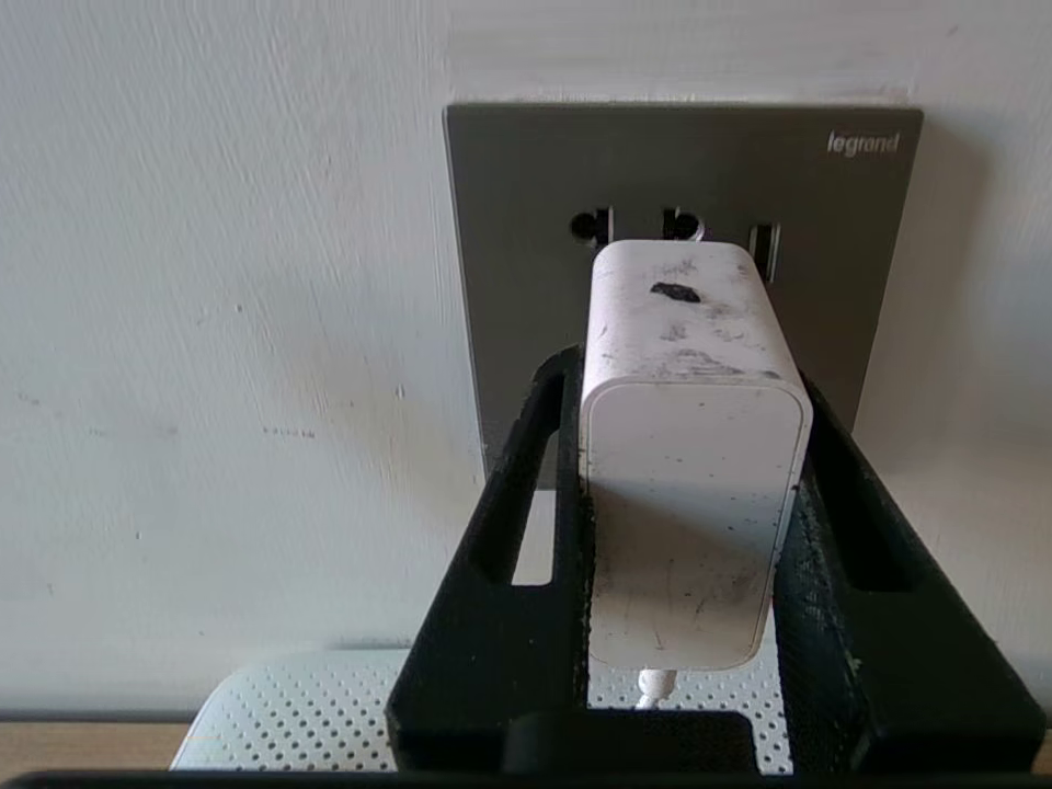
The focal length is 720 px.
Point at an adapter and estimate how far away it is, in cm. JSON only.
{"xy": [690, 483], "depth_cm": 9.9}
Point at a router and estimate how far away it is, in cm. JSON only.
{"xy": [292, 711], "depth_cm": 20.7}
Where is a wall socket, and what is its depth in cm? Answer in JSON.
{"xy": [522, 253], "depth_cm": 15.7}
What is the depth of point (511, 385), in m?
0.171
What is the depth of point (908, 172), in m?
0.150
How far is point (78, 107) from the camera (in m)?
0.148
